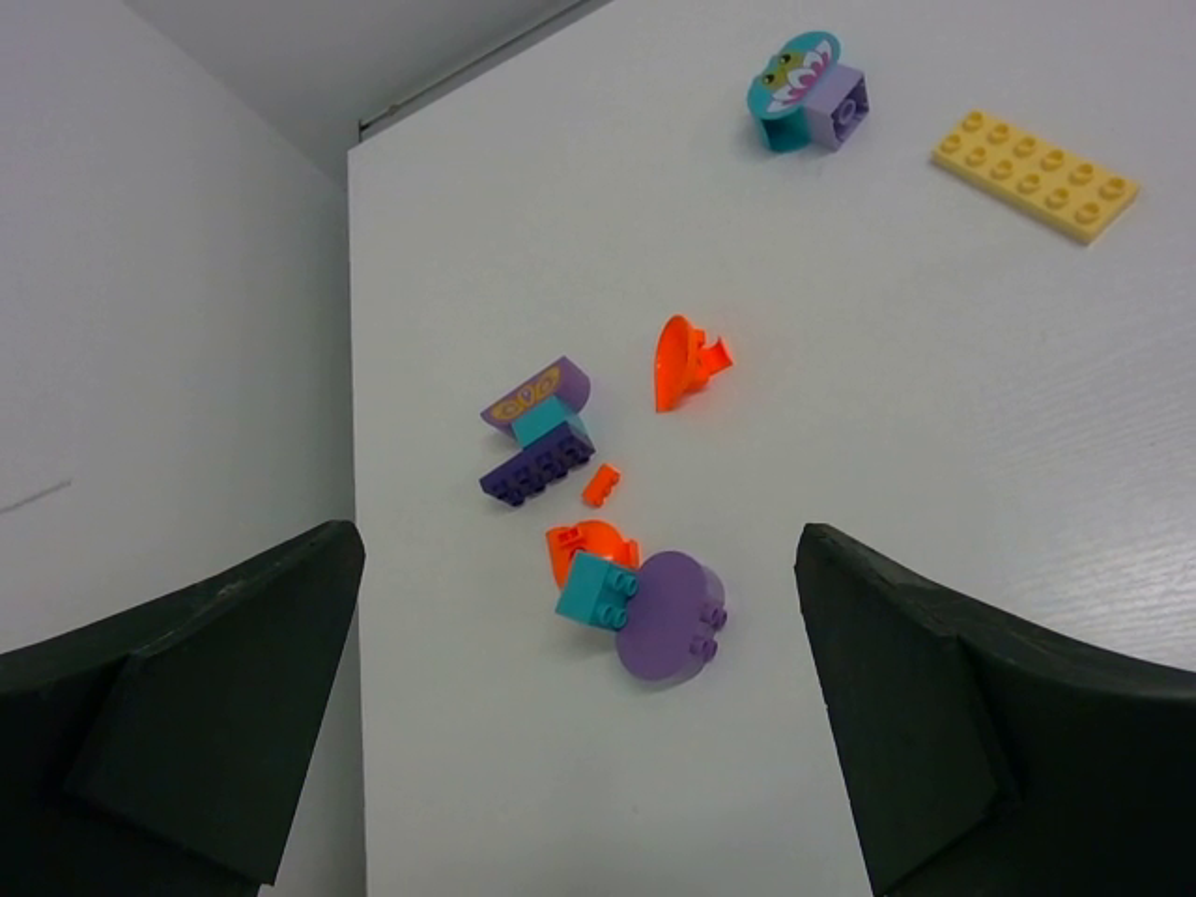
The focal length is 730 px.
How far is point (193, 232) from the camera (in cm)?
54.2
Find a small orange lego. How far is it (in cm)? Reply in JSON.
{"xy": [686, 363], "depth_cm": 40.7}
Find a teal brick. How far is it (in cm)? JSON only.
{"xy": [600, 587], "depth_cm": 33.9}
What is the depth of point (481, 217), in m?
0.548
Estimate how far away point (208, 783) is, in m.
0.095
